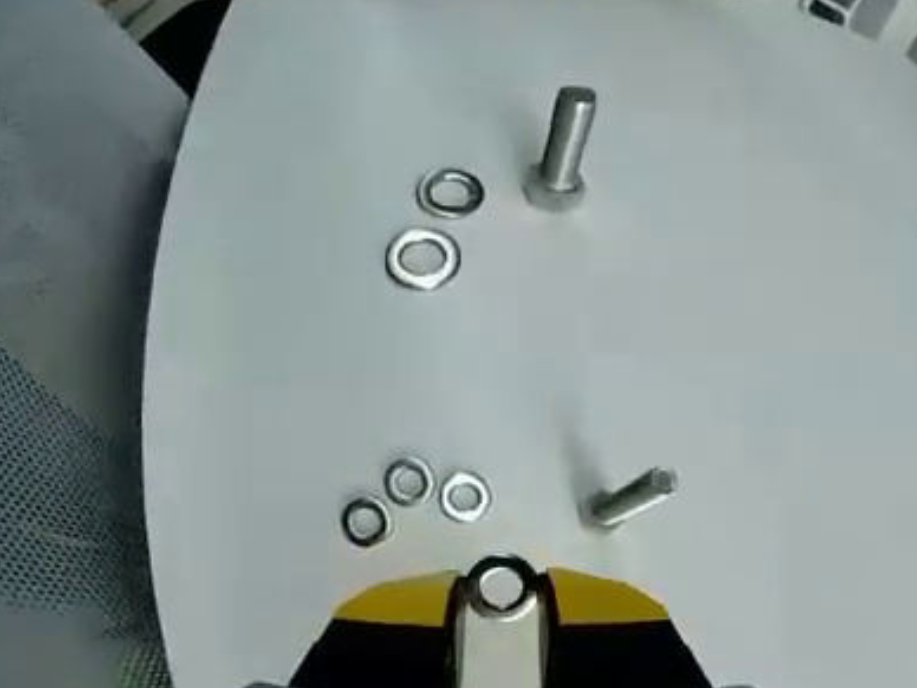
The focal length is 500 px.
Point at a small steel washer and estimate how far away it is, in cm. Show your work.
Location: (445, 176)
Opposite edges: (417, 193), (483, 193)
Size in pixels = 483 - 417 = 66 px
Real size ≈ 3.6 cm
Depth = focal length × real size / size in pixels = 500 × 3.6 / 66 = 27.3 cm
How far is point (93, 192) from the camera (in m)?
0.225
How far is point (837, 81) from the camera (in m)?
0.423
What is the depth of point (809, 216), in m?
0.288
